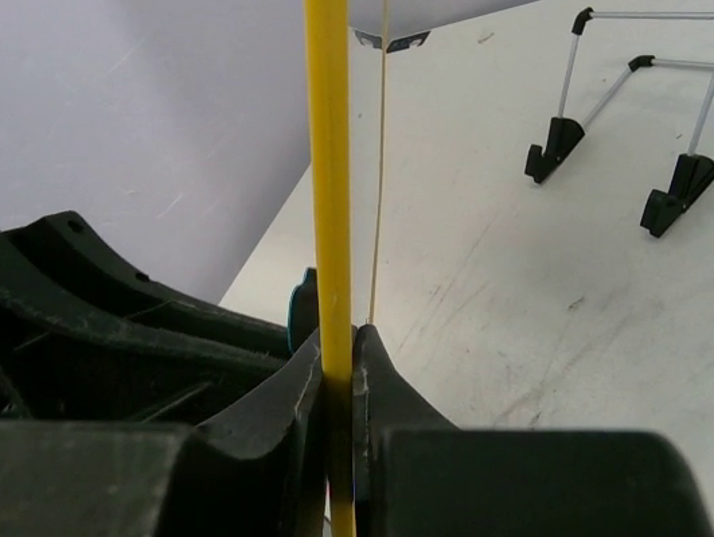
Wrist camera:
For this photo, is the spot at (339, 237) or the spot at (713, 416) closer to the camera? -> spot at (339, 237)
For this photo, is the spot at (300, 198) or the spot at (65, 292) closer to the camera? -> spot at (65, 292)
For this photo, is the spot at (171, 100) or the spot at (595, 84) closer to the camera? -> spot at (595, 84)
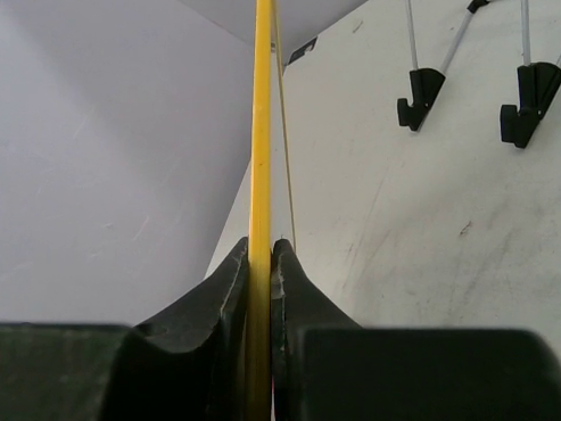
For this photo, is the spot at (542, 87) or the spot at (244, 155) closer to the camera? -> spot at (542, 87)
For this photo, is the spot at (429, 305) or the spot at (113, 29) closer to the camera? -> spot at (429, 305)
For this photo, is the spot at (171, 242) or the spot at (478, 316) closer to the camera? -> spot at (478, 316)
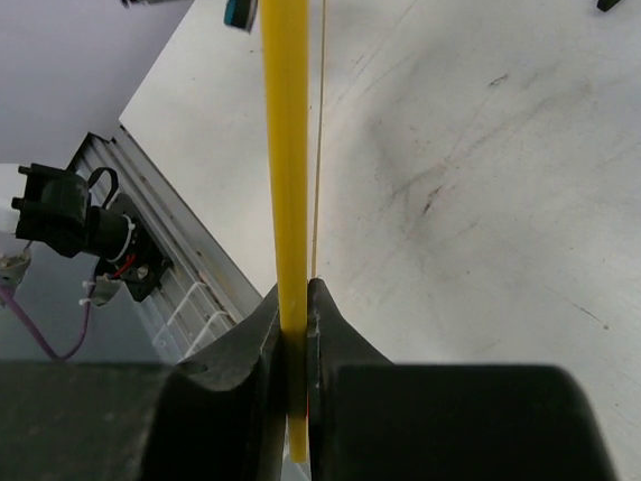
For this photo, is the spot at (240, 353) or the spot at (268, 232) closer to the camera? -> spot at (240, 353)
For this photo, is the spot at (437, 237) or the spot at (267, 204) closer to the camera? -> spot at (437, 237)
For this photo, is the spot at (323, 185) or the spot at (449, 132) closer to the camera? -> spot at (449, 132)
